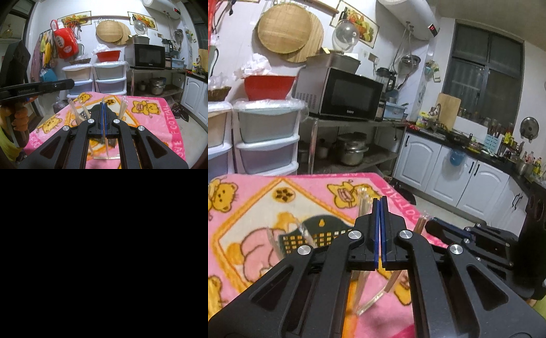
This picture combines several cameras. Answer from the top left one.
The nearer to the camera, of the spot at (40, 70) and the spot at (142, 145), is the spot at (142, 145).
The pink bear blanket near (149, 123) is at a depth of 14 in.
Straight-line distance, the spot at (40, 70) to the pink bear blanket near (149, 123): 56 in.
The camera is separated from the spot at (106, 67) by 30 in.
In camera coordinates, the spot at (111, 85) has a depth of 34 in.
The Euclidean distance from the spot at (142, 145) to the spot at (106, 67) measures 30 in.
